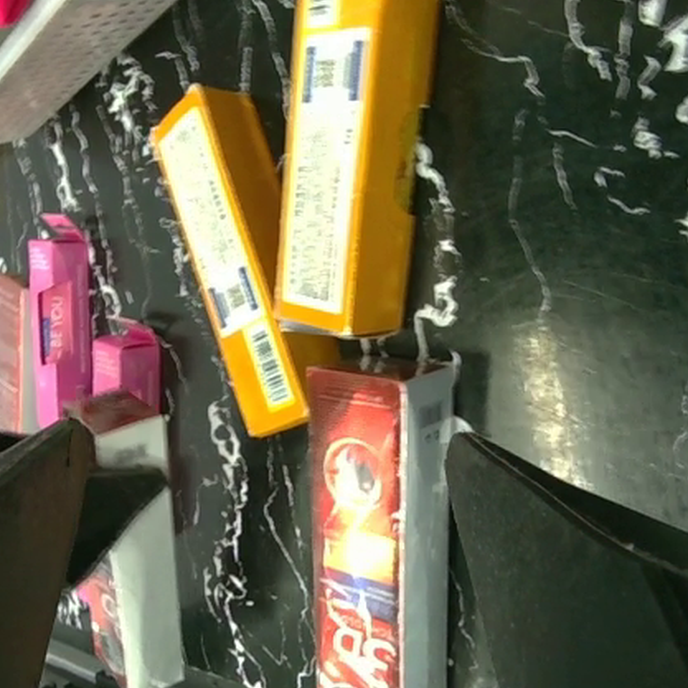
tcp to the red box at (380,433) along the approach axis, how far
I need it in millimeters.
77 mm.

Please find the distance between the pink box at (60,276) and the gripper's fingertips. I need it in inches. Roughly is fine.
16 in.

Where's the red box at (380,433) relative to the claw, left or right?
Right.

